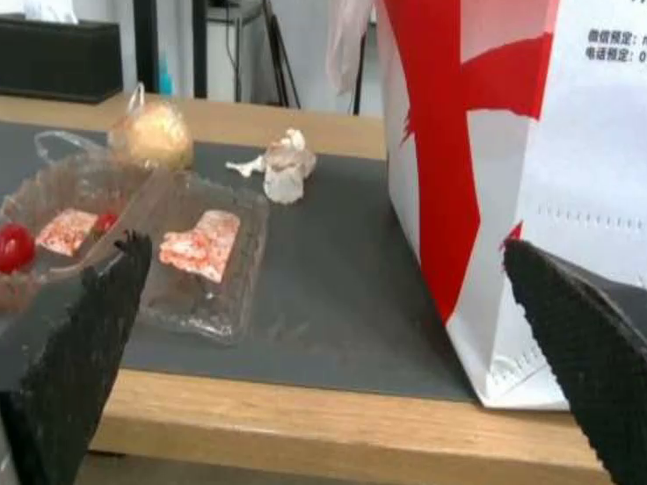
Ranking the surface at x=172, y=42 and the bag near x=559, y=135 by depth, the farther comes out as the surface at x=172, y=42.
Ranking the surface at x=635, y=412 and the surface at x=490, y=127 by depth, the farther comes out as the surface at x=490, y=127.
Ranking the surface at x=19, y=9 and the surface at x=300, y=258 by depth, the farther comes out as the surface at x=19, y=9.
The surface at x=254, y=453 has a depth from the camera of 26 centimeters.
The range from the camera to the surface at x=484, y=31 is 24 centimeters.
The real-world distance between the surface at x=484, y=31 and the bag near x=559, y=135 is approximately 6 centimeters.
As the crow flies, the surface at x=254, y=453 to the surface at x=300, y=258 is 16 centimeters.
